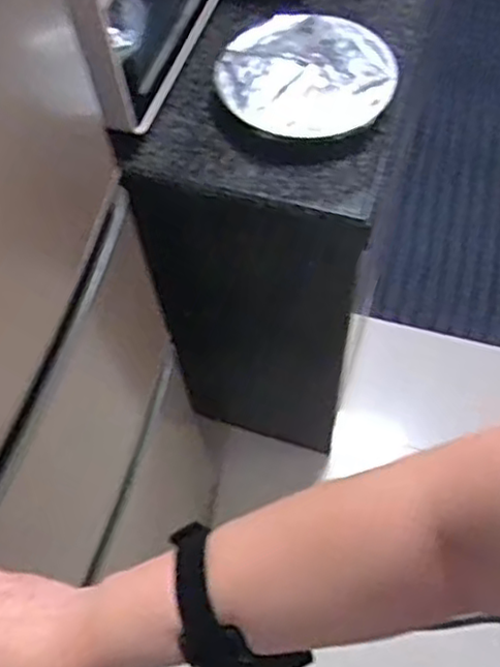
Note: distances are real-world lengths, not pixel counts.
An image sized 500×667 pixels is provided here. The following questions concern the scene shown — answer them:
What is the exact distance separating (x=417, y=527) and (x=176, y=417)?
0.96 m

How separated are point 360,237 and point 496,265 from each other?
1.17 metres

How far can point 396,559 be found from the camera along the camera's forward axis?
360mm

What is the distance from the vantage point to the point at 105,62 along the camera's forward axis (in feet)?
2.23

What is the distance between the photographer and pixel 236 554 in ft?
1.28

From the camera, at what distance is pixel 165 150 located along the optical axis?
0.82m

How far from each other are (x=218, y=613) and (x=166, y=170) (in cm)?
53.4

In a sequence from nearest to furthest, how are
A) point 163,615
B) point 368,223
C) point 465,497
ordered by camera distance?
point 465,497, point 163,615, point 368,223

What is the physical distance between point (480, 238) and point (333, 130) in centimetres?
114.4

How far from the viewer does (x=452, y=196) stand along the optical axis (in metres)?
1.77

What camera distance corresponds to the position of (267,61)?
816 mm

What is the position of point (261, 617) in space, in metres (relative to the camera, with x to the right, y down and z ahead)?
(0.006, 0.146, 0.389)

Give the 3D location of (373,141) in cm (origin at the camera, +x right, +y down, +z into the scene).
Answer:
(14.0, -21.8, 80.0)

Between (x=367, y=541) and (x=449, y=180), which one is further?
(x=449, y=180)

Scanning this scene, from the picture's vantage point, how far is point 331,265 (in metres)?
0.81

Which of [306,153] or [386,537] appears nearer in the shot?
[386,537]

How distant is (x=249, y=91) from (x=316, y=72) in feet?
0.26

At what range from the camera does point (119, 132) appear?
31.12 inches

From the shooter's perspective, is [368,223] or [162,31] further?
[162,31]

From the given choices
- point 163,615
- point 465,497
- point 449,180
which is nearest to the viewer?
point 465,497

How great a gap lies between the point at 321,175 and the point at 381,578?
1.664 feet

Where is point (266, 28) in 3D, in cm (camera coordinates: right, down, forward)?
(2.0, -38.0, 86.3)

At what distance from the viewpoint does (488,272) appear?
1.83 m
